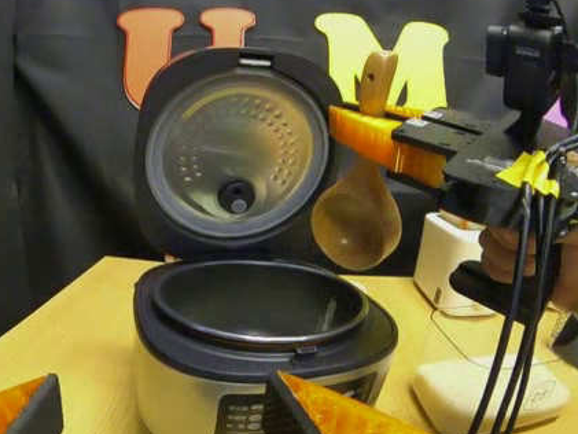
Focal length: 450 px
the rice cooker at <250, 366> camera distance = 27 centimeters
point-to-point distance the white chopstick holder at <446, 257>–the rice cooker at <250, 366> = 55 centimeters
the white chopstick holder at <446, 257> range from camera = 72 centimeters
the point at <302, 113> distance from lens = 43 centimeters
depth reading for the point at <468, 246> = 67 centimeters
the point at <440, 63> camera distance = 98 centimeters
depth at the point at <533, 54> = 20 centimeters
